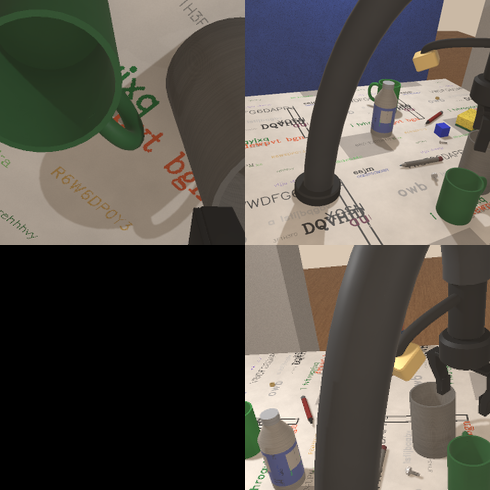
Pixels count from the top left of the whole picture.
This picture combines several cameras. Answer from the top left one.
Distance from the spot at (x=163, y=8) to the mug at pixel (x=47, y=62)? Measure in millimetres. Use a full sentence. The actual distance between the mug at pixel (x=47, y=62) and the spot at (x=163, y=8) is close to 74 millimeters.
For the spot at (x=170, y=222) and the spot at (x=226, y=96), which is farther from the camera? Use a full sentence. Comparing the spot at (x=226, y=96) and the spot at (x=170, y=222), the more distant object is the spot at (x=170, y=222).
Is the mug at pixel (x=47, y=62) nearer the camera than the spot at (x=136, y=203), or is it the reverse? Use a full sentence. Comparing the mug at pixel (x=47, y=62) and the spot at (x=136, y=203), the smaller distance from the camera belongs to the mug at pixel (x=47, y=62).
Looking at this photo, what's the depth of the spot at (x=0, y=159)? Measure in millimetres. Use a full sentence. Relative to the camera, the spot at (x=0, y=159) sits at a depth of 332 millimeters.
